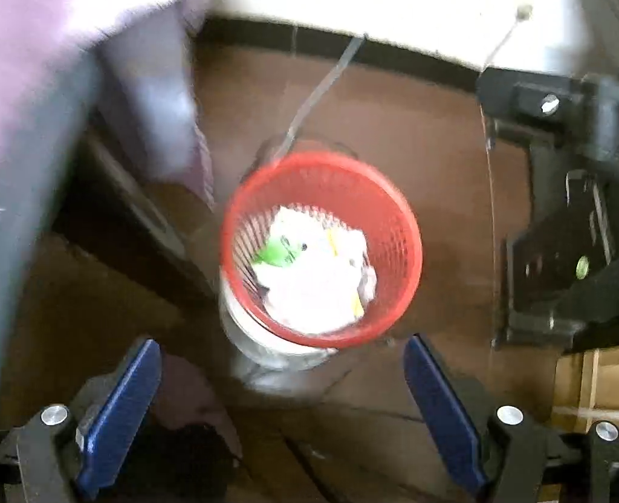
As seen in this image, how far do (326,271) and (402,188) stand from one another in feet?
1.636

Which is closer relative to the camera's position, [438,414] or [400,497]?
[438,414]

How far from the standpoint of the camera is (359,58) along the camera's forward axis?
98.5 centimetres

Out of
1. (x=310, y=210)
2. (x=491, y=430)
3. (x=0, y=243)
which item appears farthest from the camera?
(x=310, y=210)

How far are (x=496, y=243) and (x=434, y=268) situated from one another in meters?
0.204

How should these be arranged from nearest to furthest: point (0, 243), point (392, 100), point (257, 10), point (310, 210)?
point (0, 243)
point (310, 210)
point (257, 10)
point (392, 100)

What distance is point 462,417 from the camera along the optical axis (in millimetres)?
76

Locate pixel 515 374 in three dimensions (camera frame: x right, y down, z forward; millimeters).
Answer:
(517, 305, 791)

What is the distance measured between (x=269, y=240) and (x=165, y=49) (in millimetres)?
332

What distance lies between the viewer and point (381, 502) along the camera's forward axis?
0.698 m

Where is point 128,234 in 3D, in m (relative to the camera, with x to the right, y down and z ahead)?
(-0.164, -0.015, 0.311)

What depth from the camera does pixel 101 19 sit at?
108mm

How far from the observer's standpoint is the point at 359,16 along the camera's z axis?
837mm

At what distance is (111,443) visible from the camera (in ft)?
0.228

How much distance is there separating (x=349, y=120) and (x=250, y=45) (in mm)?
386

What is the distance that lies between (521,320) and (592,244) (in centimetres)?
28.7

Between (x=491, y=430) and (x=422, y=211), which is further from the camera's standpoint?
(x=422, y=211)

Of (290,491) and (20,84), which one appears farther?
(290,491)

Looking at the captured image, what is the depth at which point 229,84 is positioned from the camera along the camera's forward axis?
0.955 m

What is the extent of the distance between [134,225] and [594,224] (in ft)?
2.251

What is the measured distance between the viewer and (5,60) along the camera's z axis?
0.074 m

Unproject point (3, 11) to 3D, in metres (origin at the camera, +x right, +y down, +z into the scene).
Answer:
(-0.092, -0.074, 0.066)

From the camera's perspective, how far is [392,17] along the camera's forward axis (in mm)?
818
